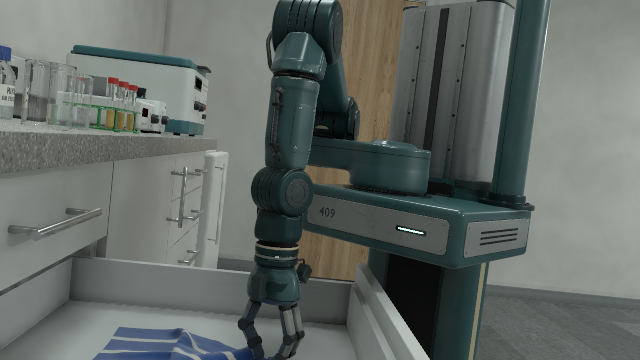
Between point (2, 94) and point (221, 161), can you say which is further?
point (221, 161)

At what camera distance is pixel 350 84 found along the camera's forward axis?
3.700 metres

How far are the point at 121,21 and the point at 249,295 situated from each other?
2363 millimetres

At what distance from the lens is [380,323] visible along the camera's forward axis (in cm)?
73.5

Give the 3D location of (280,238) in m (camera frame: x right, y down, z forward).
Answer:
(-0.052, 0.076, 0.699)

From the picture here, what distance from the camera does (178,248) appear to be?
171.1 cm

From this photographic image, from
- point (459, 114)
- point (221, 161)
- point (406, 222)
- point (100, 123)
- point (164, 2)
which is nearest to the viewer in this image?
point (406, 222)

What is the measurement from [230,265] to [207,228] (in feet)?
5.274

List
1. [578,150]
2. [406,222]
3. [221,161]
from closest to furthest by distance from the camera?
[406,222] → [221,161] → [578,150]

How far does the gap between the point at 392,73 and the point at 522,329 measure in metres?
1.847

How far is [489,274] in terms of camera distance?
3.862 m

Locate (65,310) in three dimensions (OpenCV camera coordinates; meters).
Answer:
(-0.415, 0.213, 0.873)

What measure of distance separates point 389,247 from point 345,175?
2980 millimetres

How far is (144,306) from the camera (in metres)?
0.935

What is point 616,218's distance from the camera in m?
3.895

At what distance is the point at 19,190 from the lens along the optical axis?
62.1cm

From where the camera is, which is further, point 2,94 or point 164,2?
point 164,2

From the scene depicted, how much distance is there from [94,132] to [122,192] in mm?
212

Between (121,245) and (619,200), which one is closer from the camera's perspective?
(121,245)

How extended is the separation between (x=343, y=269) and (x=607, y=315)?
1842 millimetres

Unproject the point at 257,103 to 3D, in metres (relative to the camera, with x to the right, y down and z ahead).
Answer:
(-0.428, -0.524, 3.667)

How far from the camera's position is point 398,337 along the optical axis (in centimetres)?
62.9

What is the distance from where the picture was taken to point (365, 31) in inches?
144.93
